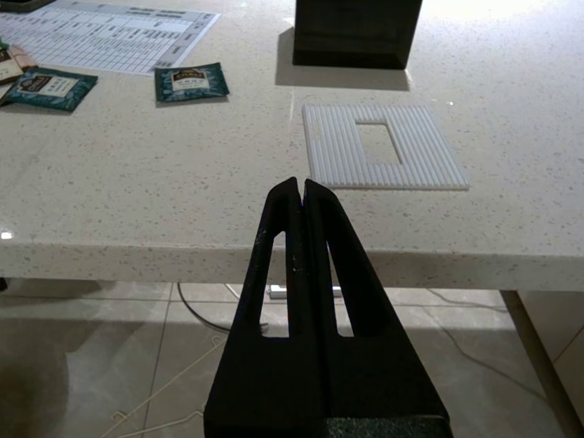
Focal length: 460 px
1. Tell me the distance from the viewpoint to the spot at x=36, y=415.
About 1.057 meters.
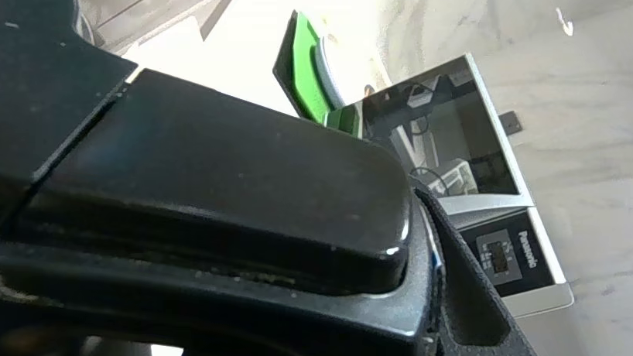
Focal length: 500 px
2. Tell me the distance from the viewpoint to the spot at x=494, y=199.
About 0.517 meters.
